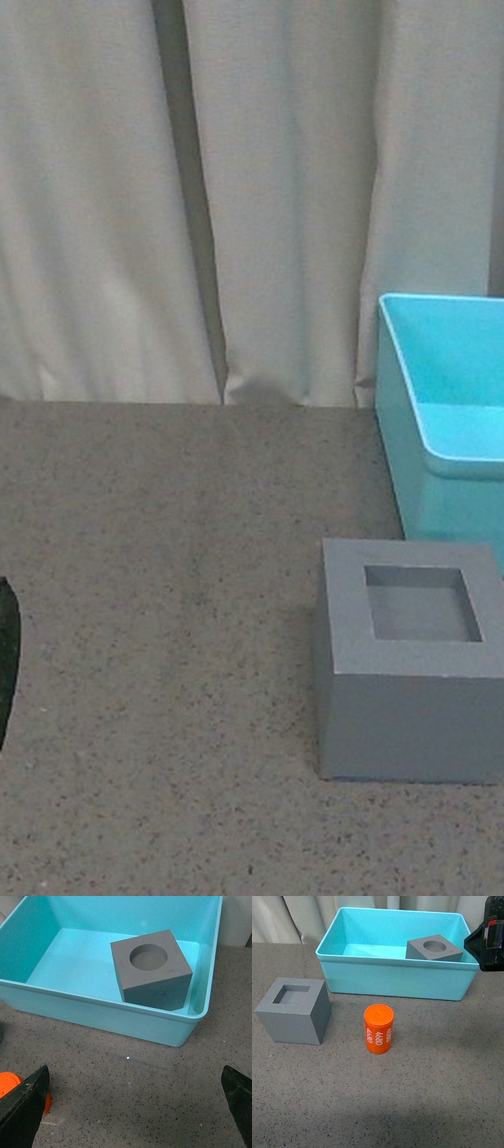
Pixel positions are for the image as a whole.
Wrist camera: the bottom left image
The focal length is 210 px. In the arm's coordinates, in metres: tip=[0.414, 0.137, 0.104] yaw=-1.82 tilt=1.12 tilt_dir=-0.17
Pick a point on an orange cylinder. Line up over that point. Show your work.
Orange cylinder: at (0, 1091)
Going straight down, the gripper lands at: (143, 1127)
Gap right in the image ~ -0.144 m
Gap up in the image ~ 0.024 m
Image right, in the arm's axes = (cos(yaw), sin(yaw)) = (cos(-1.82), sin(-1.82)) = (-0.247, -0.969)
Image up, in the arm's axes = (-sin(yaw), cos(yaw)) = (0.969, -0.247)
Move = gap right * image right + gap up * image up = -0.144 * (-0.247, -0.969) + 0.024 * (0.969, -0.247) = (0.059, 0.134) m
New position = tip + move = (0.414, 0.137) + (0.059, 0.134) = (0.473, 0.271) m
Length of the move = sqrt(0.059**2 + 0.134**2) = 0.146 m
Lined up to begin with (within 0.02 m)? 0.146 >= 0.02, so no
